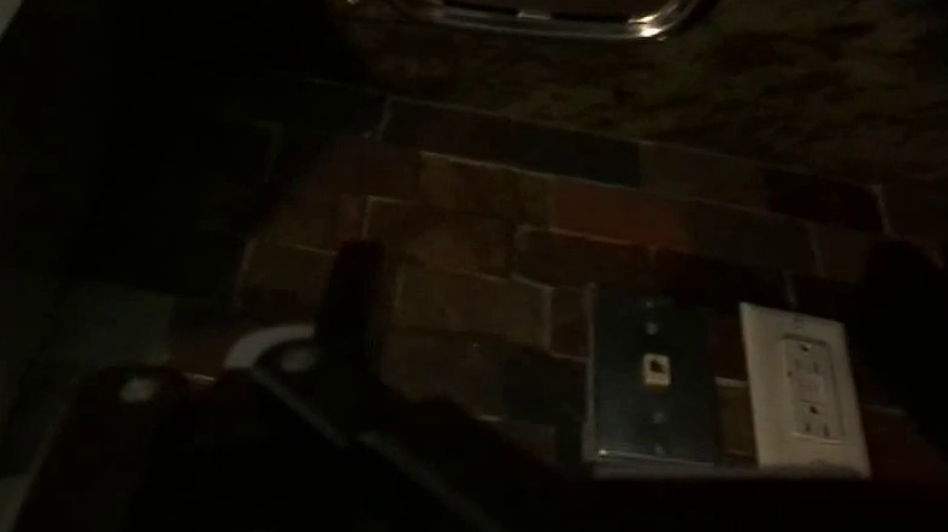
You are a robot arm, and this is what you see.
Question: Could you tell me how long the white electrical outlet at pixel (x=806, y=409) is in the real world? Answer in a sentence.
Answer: Lengthwise, the white electrical outlet at pixel (x=806, y=409) comes in at around 10.7 cm.

